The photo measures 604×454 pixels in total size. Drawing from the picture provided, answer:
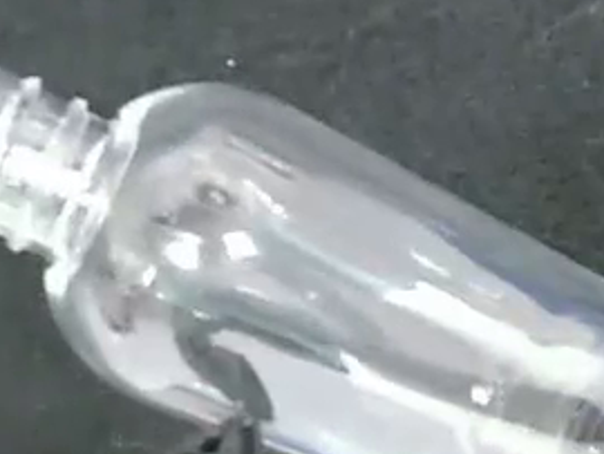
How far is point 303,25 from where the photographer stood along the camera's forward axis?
137mm

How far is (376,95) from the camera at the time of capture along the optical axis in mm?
143

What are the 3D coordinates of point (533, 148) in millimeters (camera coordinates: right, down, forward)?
(34, -12, 151)

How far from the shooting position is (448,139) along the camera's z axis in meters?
0.15

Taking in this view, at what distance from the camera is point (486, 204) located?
0.506ft

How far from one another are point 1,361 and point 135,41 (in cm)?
5.6

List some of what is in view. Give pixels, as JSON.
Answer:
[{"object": "clear uncapped plastic bottle", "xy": [381, 347]}]

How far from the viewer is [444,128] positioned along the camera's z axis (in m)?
0.15

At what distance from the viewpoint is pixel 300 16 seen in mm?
136

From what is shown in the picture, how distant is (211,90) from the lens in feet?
0.44

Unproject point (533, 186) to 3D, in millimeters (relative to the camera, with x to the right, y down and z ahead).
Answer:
(35, -6, 154)

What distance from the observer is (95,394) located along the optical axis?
164mm

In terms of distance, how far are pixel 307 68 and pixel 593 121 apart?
4.3 centimetres
